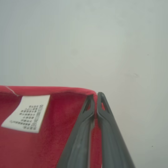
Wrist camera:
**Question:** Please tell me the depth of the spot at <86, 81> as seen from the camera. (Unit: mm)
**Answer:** approx. 538 mm

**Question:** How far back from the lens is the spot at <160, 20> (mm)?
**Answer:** approx. 501 mm

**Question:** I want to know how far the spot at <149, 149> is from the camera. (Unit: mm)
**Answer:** approx. 476 mm

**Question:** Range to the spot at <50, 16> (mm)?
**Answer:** approx. 580 mm

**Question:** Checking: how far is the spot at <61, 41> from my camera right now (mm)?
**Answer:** approx. 567 mm

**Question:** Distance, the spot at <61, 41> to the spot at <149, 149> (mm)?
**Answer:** approx. 662 mm

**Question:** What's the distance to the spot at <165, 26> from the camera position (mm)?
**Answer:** approx. 500 mm

